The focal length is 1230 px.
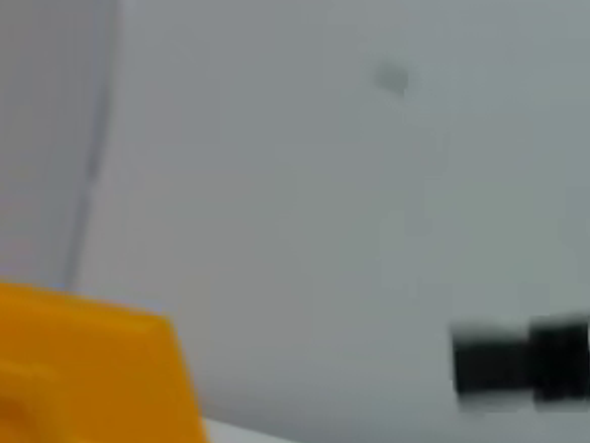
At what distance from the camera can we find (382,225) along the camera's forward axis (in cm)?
89.1

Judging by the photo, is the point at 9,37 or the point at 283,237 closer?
the point at 9,37

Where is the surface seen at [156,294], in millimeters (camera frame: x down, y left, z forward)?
(54, 102, 929)

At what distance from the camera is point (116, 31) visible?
87.7cm

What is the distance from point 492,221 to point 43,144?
31.2cm

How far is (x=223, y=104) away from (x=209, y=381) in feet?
0.674

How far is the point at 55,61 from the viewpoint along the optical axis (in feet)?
2.661

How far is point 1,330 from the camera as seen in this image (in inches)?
21.93

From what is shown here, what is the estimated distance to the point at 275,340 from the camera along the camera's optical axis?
91.1cm

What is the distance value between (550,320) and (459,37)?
0.213 m

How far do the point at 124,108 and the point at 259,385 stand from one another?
22.6 centimetres

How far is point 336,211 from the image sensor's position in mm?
898

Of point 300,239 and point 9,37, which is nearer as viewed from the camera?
point 9,37

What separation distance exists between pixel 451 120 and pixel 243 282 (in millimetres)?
194

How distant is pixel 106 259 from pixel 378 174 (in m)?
0.215

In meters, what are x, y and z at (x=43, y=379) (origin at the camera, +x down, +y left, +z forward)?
(0.052, 0.082, 0.414)

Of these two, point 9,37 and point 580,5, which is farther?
point 580,5

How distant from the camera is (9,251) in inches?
31.95

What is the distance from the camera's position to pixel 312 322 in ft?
2.968

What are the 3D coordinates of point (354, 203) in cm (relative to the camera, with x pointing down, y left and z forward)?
(-1.3, -4.3, 89.5)

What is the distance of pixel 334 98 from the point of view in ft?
2.935
